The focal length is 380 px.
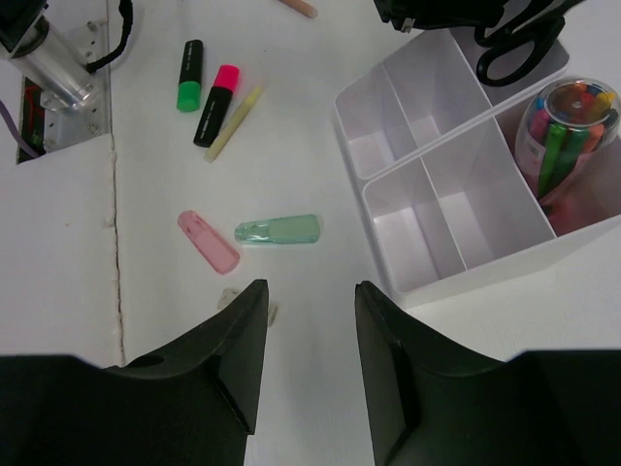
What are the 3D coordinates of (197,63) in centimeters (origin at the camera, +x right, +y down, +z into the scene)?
(-14.8, -21.4, 46.7)

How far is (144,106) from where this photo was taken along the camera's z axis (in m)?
0.473

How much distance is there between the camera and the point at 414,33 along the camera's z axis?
43.6 centimetres

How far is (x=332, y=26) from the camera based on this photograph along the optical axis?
463mm

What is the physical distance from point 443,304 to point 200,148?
0.309 meters

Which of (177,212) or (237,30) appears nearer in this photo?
(177,212)

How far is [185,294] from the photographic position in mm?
377

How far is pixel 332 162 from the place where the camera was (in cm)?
39.8

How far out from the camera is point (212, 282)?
376mm

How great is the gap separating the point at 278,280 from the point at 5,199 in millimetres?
364

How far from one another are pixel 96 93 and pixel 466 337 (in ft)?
1.698

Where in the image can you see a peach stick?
[297,6]

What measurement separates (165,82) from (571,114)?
0.450 meters

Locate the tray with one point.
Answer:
[466,267]

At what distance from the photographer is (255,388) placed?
120 mm

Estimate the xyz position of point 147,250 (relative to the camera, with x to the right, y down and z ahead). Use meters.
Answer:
(-0.180, 0.014, 0.402)

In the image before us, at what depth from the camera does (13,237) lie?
436mm

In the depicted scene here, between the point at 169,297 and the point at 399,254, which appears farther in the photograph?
the point at 169,297

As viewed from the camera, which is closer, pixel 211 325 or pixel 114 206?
pixel 211 325
